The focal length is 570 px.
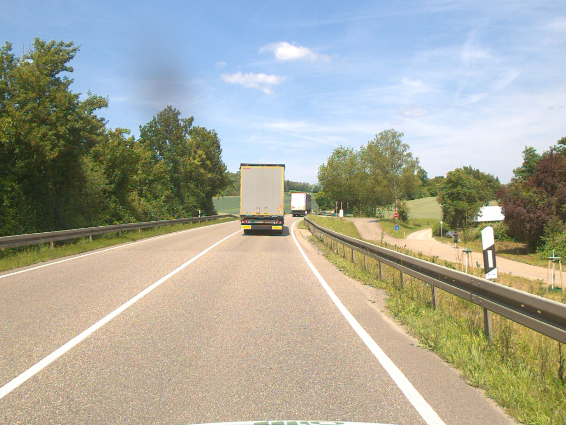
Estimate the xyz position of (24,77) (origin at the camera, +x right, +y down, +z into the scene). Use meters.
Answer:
(-10.13, -5.03, 22.08)

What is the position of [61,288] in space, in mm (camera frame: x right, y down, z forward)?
(-4240, 1378, 10832)

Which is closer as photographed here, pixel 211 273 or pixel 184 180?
pixel 211 273

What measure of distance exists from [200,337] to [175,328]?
2.14ft

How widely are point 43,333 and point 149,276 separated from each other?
6020 mm

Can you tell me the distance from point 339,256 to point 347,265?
229cm

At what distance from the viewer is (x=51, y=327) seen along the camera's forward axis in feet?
24.0

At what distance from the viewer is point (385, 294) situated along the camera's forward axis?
10423 millimetres

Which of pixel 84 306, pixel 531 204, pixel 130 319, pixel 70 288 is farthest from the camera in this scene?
pixel 531 204

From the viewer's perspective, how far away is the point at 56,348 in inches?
245

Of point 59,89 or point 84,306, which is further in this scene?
point 59,89

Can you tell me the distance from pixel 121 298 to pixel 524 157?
6276 centimetres

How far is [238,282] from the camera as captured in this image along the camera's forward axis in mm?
12140

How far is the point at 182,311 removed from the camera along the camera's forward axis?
8693 millimetres

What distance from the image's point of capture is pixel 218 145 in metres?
68.4

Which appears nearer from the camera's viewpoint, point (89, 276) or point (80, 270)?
point (89, 276)

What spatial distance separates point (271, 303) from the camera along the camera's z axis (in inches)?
371

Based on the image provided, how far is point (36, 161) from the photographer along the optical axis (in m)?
23.0

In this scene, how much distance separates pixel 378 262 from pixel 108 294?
18.5 ft

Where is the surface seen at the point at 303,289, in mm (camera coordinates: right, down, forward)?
(403, 1425, 11175)

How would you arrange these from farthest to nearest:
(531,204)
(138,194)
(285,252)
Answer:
(531,204), (138,194), (285,252)

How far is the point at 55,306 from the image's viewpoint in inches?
351

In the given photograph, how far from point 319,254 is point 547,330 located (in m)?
14.7
